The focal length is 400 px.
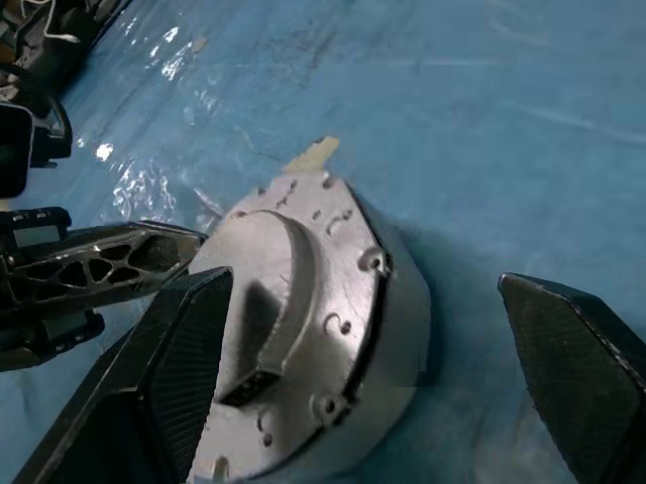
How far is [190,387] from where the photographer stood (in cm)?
7.4

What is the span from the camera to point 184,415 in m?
0.07

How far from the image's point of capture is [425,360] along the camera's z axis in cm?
11.9

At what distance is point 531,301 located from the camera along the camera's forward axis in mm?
86

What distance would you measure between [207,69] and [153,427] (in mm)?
332

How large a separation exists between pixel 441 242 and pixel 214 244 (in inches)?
3.06

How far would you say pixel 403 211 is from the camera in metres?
0.15

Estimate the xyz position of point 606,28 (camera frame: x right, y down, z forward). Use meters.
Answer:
(0.101, -0.076, 0.139)

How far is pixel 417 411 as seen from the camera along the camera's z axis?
119 millimetres

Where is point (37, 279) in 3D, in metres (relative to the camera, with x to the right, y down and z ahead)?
(-0.103, 0.013, 0.145)

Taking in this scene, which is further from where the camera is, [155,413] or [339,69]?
[339,69]

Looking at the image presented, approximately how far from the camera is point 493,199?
13.6cm

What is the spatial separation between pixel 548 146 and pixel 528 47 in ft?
0.16

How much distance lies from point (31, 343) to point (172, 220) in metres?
0.12

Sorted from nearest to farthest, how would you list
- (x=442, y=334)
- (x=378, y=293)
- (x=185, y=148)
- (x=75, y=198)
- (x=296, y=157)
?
1. (x=378, y=293)
2. (x=442, y=334)
3. (x=296, y=157)
4. (x=185, y=148)
5. (x=75, y=198)

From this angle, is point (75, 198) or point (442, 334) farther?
point (75, 198)

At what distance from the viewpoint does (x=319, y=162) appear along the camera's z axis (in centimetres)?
19.7

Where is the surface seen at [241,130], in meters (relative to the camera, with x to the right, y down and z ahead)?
(-0.050, -0.073, 0.255)

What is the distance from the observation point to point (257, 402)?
101 mm

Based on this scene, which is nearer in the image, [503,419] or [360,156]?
[503,419]

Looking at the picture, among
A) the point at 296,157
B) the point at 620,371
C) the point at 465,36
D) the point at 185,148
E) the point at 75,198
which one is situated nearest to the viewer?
the point at 620,371

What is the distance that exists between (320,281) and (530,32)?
0.14 metres
